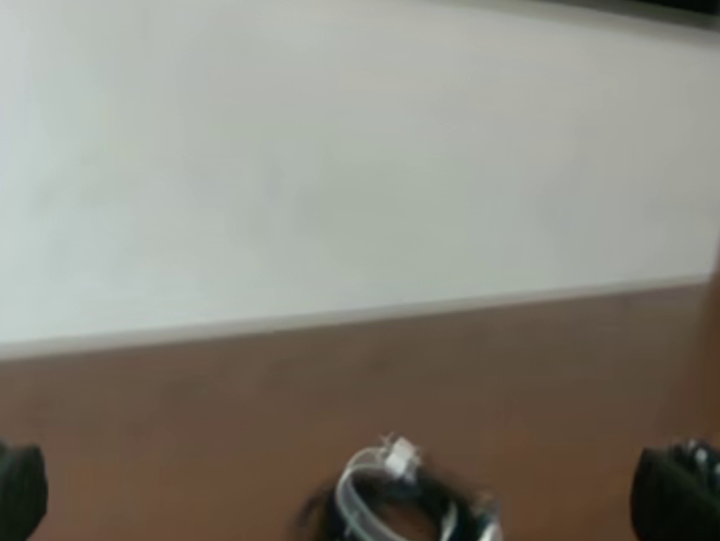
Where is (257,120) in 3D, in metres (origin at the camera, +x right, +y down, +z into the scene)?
(-0.100, -0.146, 0.628)

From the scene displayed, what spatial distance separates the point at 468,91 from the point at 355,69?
14.7 cm

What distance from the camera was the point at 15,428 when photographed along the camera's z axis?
1.564 ft

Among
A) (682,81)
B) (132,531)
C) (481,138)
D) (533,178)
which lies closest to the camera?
(132,531)

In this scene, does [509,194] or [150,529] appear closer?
[150,529]

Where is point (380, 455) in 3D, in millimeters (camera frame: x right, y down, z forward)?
(13, 123, 445)

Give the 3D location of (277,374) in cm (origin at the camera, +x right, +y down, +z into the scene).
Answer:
(-7.6, 9.4, 60.1)

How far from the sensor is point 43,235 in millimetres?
571

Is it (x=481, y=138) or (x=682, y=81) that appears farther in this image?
(x=682, y=81)

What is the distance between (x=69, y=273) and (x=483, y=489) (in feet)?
1.32

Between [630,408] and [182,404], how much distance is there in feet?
1.33

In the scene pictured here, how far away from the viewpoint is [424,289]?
0.80 meters

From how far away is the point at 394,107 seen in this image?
2.283 ft

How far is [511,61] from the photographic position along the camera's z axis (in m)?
0.75

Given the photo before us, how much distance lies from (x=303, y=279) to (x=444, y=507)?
0.35 metres

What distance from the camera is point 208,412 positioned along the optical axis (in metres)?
0.53

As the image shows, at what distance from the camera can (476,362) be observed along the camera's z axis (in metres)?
0.68

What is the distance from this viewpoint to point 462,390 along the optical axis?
61.4 centimetres

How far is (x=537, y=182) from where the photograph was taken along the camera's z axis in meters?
0.83

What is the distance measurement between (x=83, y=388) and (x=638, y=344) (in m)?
0.60

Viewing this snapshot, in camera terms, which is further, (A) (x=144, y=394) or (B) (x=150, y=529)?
(A) (x=144, y=394)

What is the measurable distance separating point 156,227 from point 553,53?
50.0 cm

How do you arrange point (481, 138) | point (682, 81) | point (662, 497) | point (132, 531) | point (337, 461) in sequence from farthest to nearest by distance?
point (682, 81) > point (481, 138) > point (337, 461) > point (132, 531) > point (662, 497)
